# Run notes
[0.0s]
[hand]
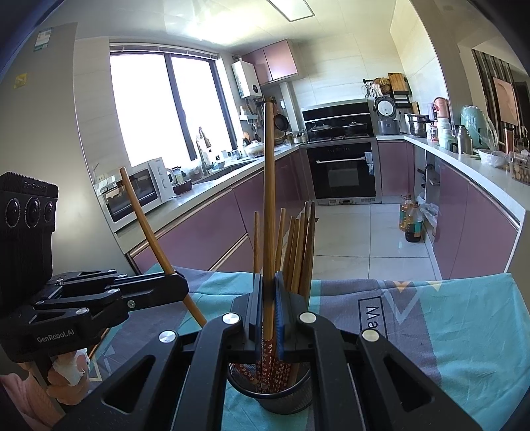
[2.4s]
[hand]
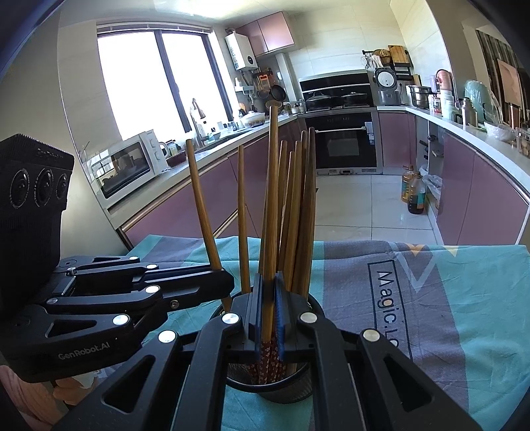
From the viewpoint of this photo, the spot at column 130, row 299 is 8 centimetres away.
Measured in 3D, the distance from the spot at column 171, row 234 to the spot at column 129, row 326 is 81 centimetres.
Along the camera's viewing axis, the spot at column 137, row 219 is 65 centimetres out.
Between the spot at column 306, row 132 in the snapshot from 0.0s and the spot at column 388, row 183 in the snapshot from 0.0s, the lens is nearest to the spot at column 388, row 183 in the snapshot from 0.0s.
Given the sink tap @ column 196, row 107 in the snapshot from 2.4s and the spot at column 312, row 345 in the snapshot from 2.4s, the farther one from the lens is the sink tap @ column 196, row 107 in the snapshot from 2.4s.
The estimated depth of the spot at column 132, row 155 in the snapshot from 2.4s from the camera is 77 centimetres.
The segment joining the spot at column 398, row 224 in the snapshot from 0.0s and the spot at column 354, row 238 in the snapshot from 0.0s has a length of 52 centimetres.
